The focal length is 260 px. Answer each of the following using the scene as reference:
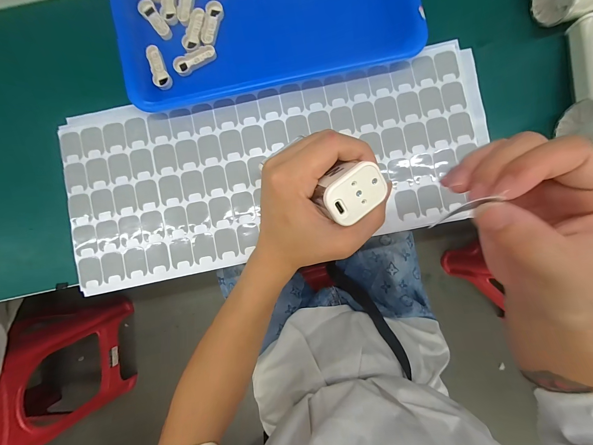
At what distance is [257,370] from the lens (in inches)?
17.35

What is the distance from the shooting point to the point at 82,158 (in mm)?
305

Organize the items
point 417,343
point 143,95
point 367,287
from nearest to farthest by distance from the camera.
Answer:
1. point 143,95
2. point 417,343
3. point 367,287

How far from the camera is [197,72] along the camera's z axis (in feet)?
1.022

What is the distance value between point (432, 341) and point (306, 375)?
215mm

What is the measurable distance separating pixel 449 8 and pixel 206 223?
41.0cm

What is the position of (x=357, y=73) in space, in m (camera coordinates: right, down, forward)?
(0.071, -0.173, 0.306)

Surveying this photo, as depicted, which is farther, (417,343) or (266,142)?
(417,343)

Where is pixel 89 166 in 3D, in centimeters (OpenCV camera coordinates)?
(-23.9, -6.5, 30.4)

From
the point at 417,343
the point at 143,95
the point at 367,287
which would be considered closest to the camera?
the point at 143,95

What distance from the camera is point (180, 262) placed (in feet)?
0.988

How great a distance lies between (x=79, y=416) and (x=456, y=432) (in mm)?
1032

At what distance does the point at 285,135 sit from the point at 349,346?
32.3cm

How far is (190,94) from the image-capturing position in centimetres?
31.0

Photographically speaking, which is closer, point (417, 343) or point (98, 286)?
point (98, 286)

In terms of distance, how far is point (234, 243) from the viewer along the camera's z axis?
30.1 cm

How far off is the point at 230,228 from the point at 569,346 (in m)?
0.327

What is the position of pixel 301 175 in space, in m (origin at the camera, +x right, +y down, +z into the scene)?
(0.003, -0.029, 0.164)

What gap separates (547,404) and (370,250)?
0.272 meters

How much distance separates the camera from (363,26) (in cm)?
30.5

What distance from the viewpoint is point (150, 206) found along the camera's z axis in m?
0.305

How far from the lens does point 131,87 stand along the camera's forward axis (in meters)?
0.290

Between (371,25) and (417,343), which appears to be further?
(417,343)
